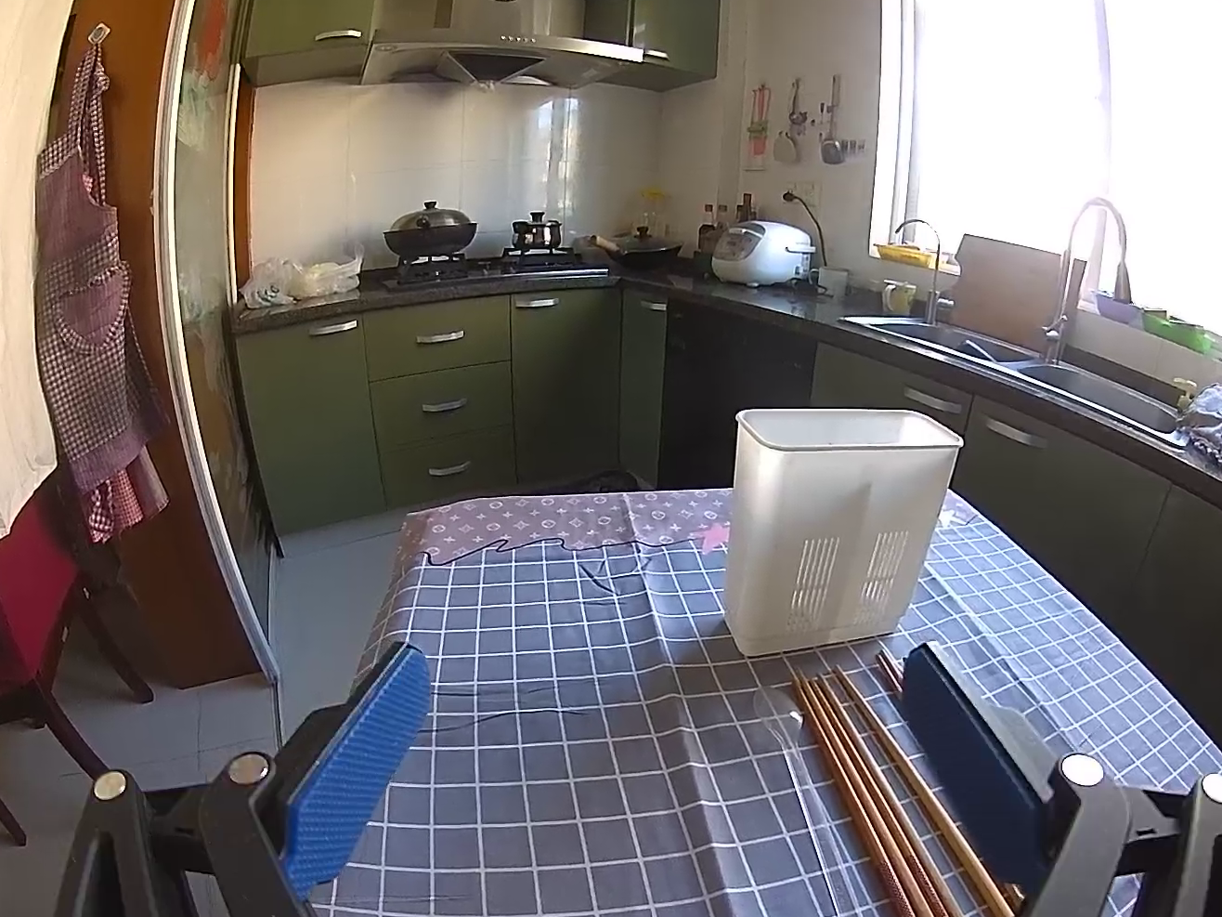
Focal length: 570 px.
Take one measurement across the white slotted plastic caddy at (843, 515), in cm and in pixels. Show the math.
Physical size ≈ 16.1 cm
Endpoints: (834, 642), (851, 409)
Apparent size = √((851 - 834)² + (642 - 409)²) = 234 px
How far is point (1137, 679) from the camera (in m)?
0.328
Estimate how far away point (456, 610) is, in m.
0.401
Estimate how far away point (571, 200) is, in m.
2.121
